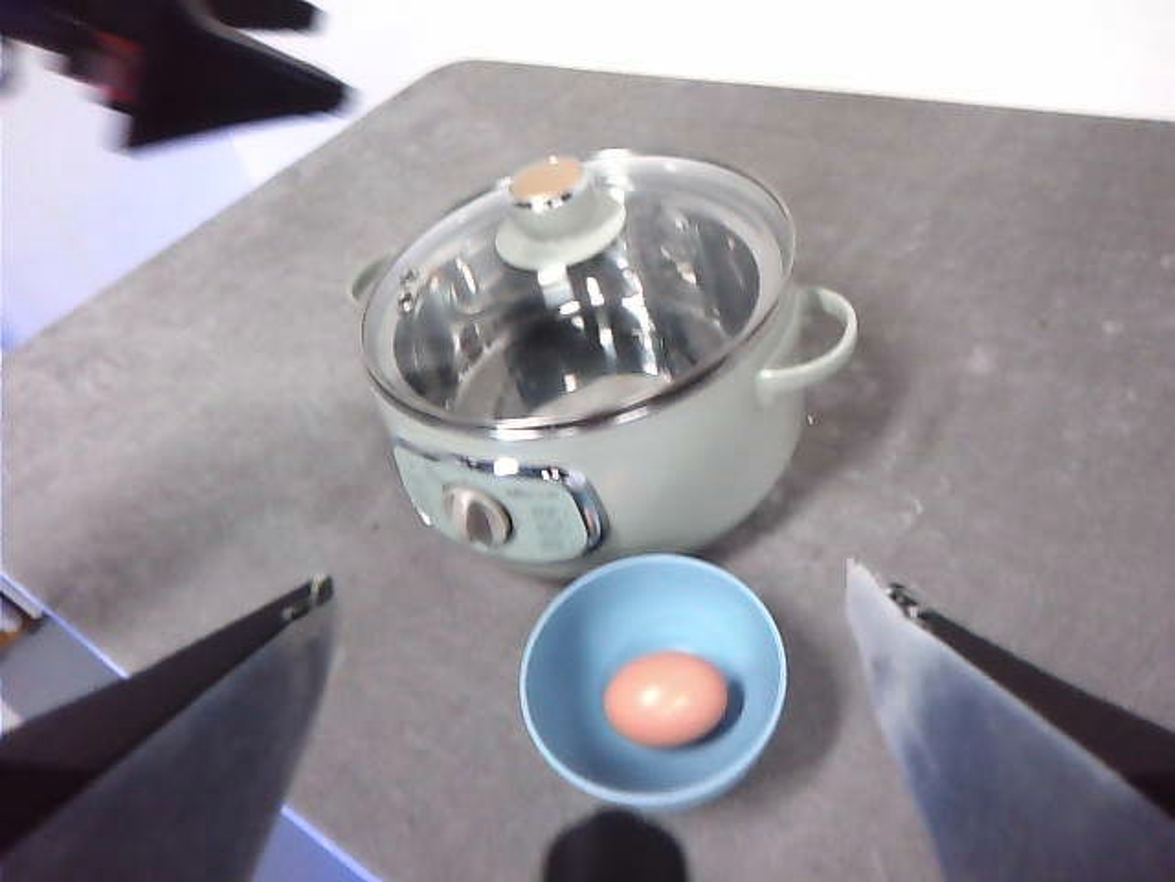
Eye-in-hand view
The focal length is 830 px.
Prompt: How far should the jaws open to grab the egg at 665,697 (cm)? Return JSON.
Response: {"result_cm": 5.9}

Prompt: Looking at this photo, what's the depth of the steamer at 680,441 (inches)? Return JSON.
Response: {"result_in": 15.4}

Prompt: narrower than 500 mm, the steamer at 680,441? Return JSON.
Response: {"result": true}

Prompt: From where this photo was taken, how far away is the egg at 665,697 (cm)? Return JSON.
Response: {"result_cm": 37.9}

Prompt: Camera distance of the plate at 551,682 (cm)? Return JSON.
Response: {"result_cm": 39.8}

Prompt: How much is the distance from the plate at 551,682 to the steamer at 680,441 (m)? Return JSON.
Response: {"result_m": 0.131}

